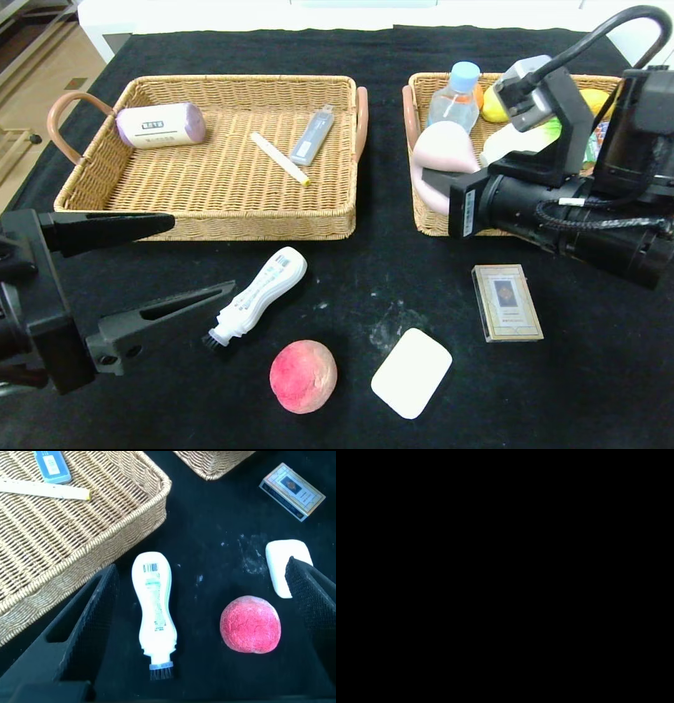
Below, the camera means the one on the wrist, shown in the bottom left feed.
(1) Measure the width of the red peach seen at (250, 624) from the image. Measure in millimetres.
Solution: around 67 millimetres
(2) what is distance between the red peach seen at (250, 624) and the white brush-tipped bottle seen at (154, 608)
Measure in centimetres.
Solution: around 10.5 centimetres
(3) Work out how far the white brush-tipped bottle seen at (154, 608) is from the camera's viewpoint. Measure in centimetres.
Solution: around 25.7 centimetres
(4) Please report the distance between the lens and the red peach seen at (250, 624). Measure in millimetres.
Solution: around 238 millimetres
